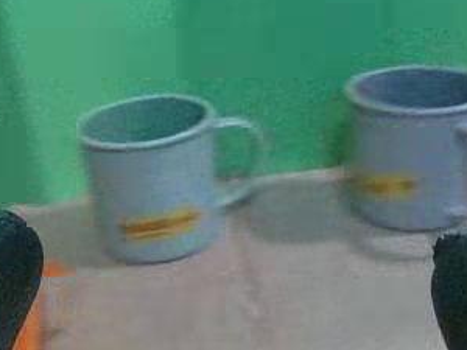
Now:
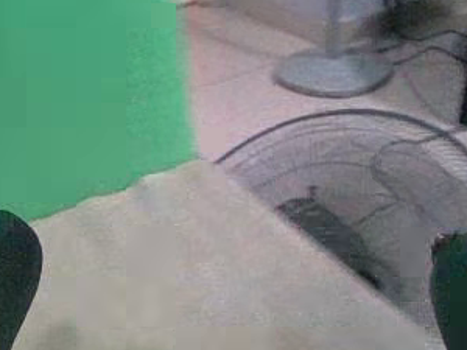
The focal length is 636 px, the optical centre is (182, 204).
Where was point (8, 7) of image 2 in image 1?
[416, 21]
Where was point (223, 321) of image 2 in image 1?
out of view
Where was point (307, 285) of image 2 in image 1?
out of view
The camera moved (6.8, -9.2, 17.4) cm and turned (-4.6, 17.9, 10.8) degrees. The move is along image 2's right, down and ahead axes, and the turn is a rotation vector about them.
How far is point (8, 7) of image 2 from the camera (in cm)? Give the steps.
Same point in image 1: (416, 21)
Lens distortion: small
Without the rotation = (416, 21) rotated by (4.6, -17.9, -10.8) degrees = (171, -46)
Parallax in x = 171 - 8 = 163 px
Pixels from centre = 171 - 182 = -11 px
Depth = (focal length × move right - pixels from centre × move ahead) / parallax = (636 × 6.8 - (-11) × 17.4) / 163 = (4324.8 - (-191.4)) / 163 = 4516.2 / 163 = 27.7 cm
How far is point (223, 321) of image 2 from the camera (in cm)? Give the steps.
Same point in image 1: out of view, so can't triangulate
Depth ≈ 24.5 cm
